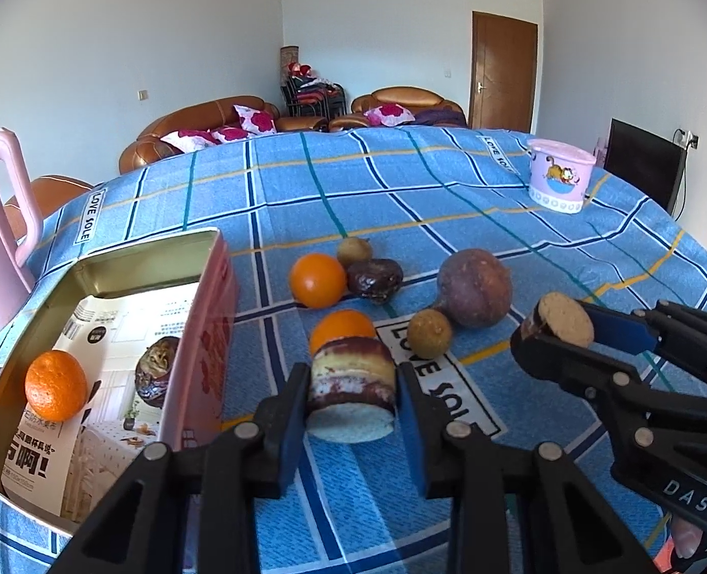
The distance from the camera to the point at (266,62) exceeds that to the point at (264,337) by 2.94 meters.
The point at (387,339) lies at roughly 0.18 meters from the camera.
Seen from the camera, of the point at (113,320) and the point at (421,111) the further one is the point at (421,111).
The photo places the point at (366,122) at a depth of 2.99 meters.
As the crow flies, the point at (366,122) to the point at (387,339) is 3.34 meters.
